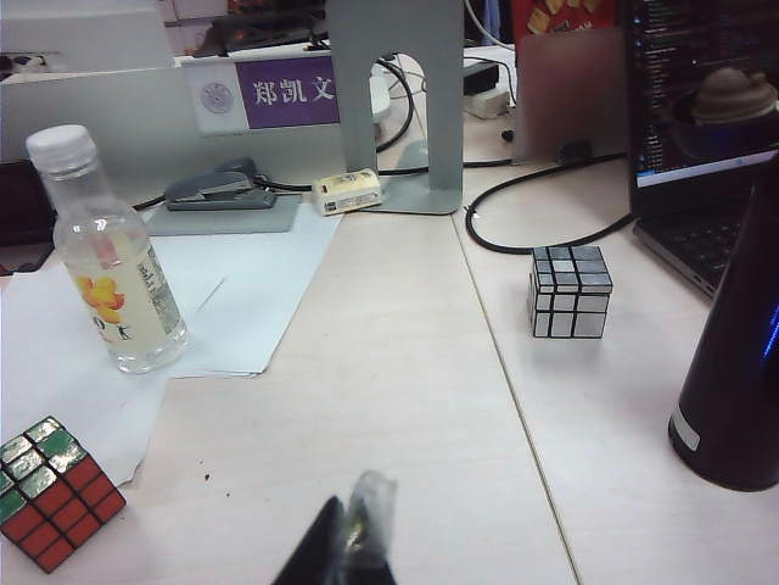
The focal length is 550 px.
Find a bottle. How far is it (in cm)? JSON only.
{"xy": [107, 258], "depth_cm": 41.4}
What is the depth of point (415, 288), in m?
0.548
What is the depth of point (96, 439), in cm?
42.2
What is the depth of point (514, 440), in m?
0.398
